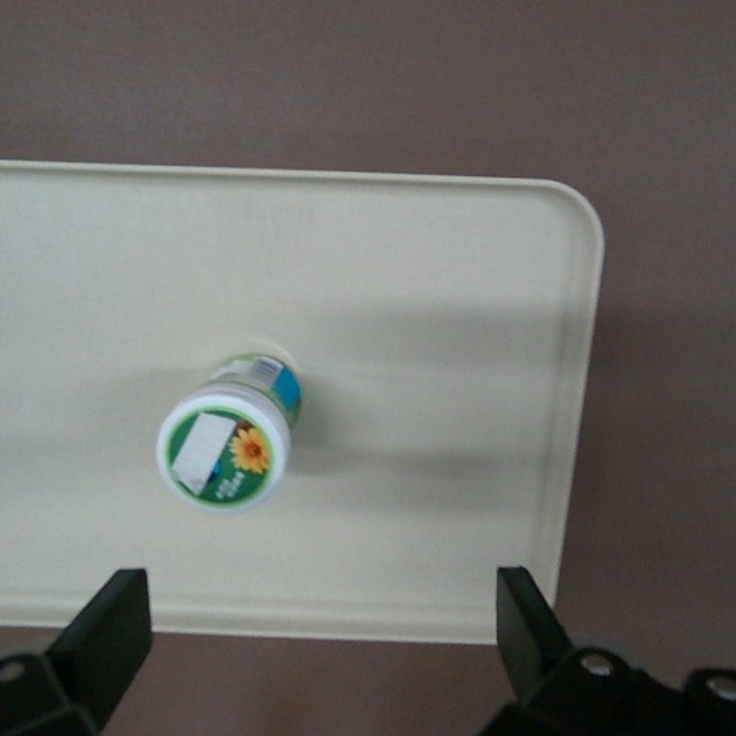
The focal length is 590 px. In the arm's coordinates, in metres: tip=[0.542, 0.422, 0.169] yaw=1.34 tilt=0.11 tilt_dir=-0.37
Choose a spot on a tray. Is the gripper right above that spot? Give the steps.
Tray: pixel (448, 293)
Spot straight below the gripper: (351, 389)
Offset right in the picture ≈ 0.053 m
Offset up in the picture ≈ 0.051 m
Picture right, in the arm's axes = (cos(yaw), sin(yaw)) = (cos(1.34), sin(1.34)) = (0.229, 0.973)
Picture up, in the arm's axes = (-sin(yaw), cos(yaw)) = (-0.973, 0.229)
Move = offset right × picture right + offset up × picture up = 0.053 × (0.229, 0.973) + 0.051 × (-0.973, 0.229) = (-0.037, 0.063) m
Goal = tip + move = (0.542, 0.422) + (-0.037, 0.063) = (0.505, 0.485) m
Distance to move = √((-0.037)² + 0.063²) = 0.073 m
Lined up (within 0.02 m)? 0.073 ≥ 0.02, so no
